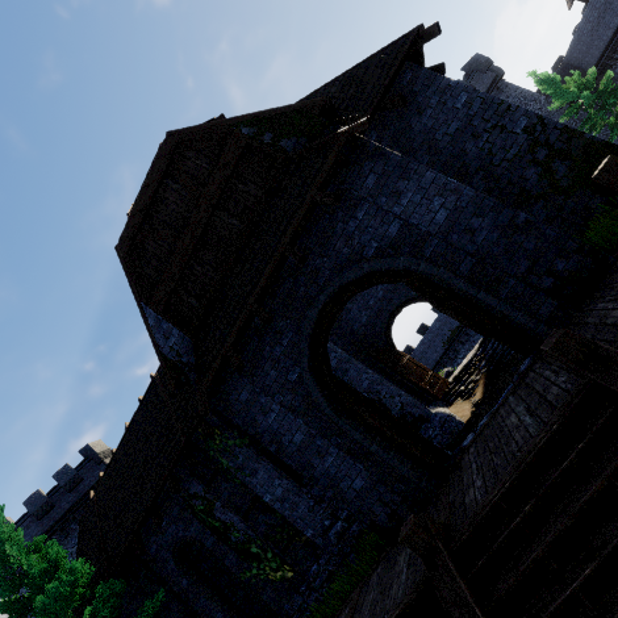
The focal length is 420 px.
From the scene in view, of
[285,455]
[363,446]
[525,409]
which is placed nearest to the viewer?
[525,409]

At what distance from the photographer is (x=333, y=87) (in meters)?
12.5

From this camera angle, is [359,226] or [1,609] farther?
[1,609]

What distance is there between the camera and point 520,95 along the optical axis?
132 ft

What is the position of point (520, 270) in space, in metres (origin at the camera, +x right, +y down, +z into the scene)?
(3.58, -0.64, 7.55)

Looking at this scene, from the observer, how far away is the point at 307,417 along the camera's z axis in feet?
28.4

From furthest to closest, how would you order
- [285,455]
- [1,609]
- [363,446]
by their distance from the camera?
[1,609] → [285,455] → [363,446]

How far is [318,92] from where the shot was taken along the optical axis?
12970 millimetres

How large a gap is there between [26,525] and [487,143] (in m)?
35.4

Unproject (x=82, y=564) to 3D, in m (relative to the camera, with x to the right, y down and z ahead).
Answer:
(-7.10, 8.02, 12.15)

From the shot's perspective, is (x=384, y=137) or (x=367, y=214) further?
(x=384, y=137)

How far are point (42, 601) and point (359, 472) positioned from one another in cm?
938

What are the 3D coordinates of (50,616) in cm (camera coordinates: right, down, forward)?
(-700, 834, 1037)

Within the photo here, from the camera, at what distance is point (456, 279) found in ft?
25.1

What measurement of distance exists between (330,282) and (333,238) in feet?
2.99

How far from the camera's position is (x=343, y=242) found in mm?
8520

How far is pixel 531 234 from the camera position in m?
7.51

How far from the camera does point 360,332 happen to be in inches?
786

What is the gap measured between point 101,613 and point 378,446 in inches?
385

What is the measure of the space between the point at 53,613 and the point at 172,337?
8720 mm

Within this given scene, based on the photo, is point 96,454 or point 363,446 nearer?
point 363,446

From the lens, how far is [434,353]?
4476 cm

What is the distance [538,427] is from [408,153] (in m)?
7.92
